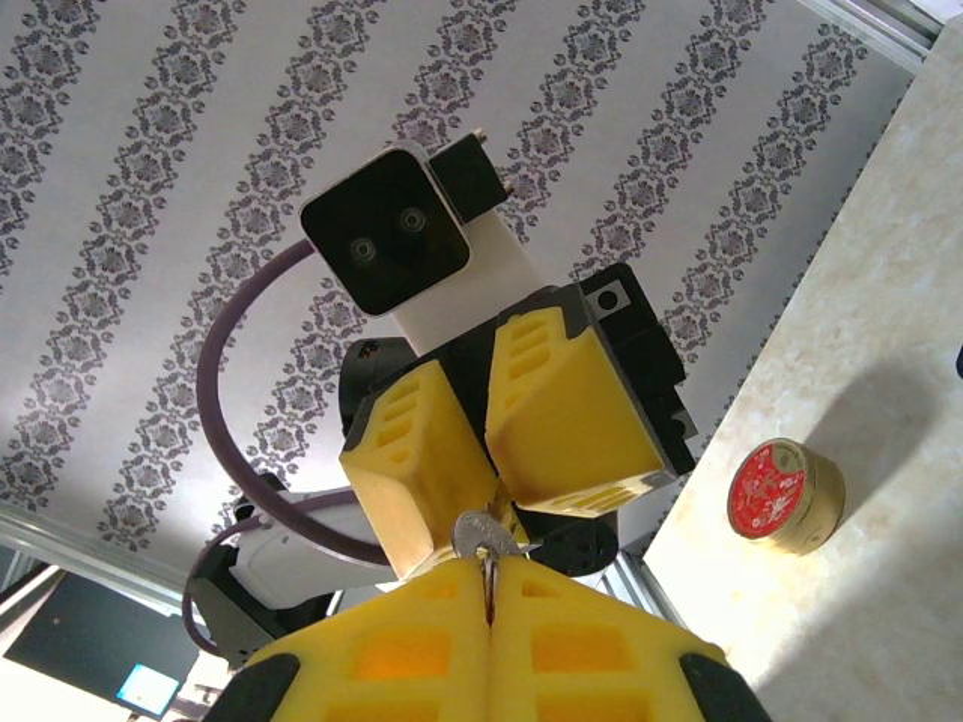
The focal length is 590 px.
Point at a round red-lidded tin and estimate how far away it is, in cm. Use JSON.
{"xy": [783, 497], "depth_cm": 49.8}
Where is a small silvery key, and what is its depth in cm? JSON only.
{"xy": [485, 533], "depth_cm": 9.9}
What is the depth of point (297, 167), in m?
0.70
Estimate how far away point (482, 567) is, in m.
0.09
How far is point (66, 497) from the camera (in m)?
0.76
